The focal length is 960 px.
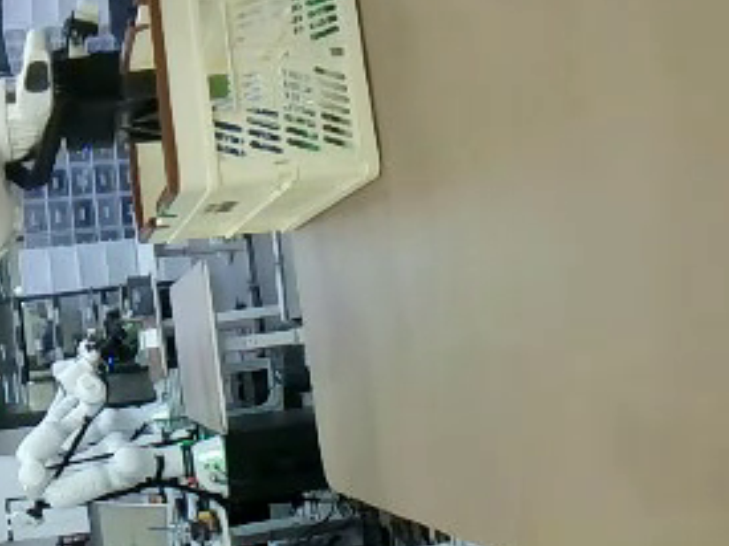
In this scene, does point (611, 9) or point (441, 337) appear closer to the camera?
point (611, 9)

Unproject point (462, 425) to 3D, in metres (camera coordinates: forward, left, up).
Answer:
(0.795, -0.083, -0.127)

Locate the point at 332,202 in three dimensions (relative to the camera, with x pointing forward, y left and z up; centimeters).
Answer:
(106.8, 3.5, 7.9)

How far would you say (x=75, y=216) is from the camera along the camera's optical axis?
5561 mm

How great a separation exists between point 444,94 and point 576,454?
0.31 meters

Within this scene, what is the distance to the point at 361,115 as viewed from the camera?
3.017 ft

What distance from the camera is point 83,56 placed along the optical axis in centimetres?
89.7

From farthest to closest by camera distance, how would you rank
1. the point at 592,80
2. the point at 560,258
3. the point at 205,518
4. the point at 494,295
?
the point at 205,518 > the point at 494,295 > the point at 560,258 > the point at 592,80

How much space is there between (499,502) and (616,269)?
0.855 feet

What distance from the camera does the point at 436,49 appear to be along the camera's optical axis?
2.512 ft

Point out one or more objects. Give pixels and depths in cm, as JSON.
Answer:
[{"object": "basket", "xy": [261, 99], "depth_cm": 89.1}]

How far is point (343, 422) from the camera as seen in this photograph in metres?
1.14

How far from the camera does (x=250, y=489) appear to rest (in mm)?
2862

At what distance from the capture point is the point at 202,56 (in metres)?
0.87

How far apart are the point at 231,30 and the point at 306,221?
364 mm

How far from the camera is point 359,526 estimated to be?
3460 mm

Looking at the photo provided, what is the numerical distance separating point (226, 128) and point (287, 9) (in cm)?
13.6

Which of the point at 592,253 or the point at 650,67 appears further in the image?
the point at 592,253
